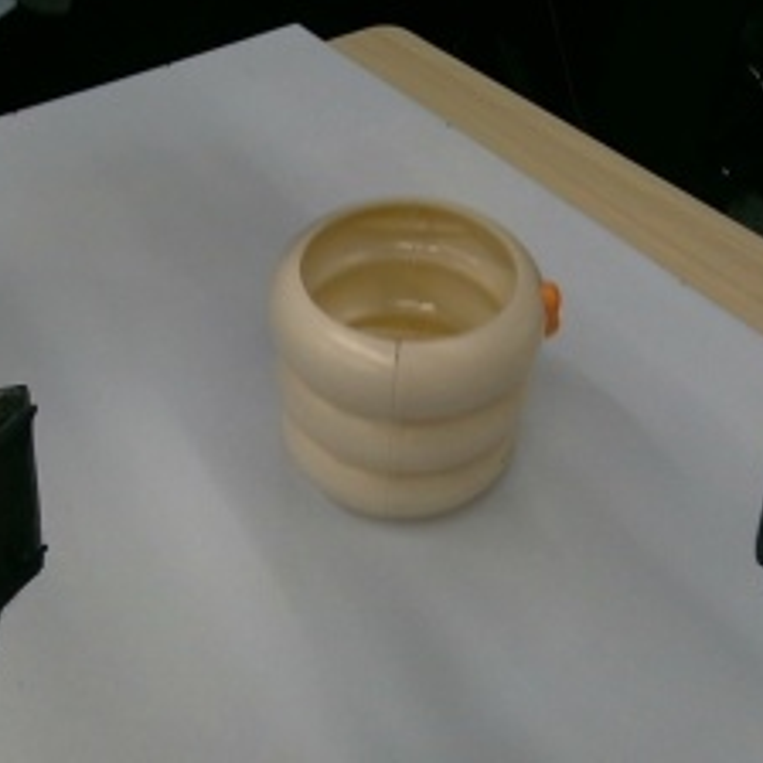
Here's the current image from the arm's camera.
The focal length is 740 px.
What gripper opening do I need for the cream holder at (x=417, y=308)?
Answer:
87 mm
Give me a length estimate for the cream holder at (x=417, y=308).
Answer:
125 mm
